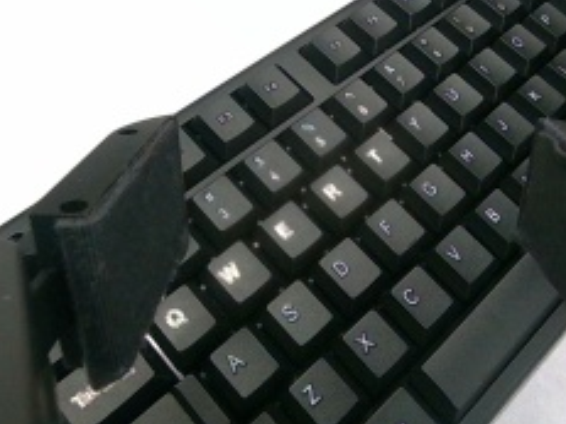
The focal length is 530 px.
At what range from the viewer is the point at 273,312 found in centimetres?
14.0

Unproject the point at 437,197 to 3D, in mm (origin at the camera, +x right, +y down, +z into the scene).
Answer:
(47, -4, 157)

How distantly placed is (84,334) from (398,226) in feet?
0.314

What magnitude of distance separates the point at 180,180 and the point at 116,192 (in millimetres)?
30

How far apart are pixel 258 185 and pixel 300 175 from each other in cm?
1.3

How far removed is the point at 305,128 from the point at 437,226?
50mm

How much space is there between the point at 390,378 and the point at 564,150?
0.244ft

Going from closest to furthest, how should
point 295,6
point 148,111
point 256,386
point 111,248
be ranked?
point 111,248 < point 256,386 < point 148,111 < point 295,6

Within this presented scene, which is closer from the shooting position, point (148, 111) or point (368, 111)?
point (368, 111)

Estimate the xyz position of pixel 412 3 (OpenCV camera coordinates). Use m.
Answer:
(0.047, -0.076, 0.189)

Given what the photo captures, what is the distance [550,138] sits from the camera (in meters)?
0.095

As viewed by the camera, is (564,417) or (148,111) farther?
(148,111)

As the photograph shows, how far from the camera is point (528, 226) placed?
10.5cm

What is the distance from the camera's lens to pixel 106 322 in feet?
0.268

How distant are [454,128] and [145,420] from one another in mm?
126

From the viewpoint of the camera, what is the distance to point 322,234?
0.493 ft

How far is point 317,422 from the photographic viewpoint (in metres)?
0.130

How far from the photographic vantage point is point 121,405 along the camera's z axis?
13.0 cm

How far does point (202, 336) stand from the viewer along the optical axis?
0.137m

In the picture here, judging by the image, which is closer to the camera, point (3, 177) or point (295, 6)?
point (3, 177)

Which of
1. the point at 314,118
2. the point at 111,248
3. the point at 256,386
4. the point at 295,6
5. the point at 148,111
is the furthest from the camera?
the point at 295,6

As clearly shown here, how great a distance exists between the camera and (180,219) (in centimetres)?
11.4

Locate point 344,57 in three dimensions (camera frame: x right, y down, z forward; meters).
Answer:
(0.021, -0.052, 0.177)
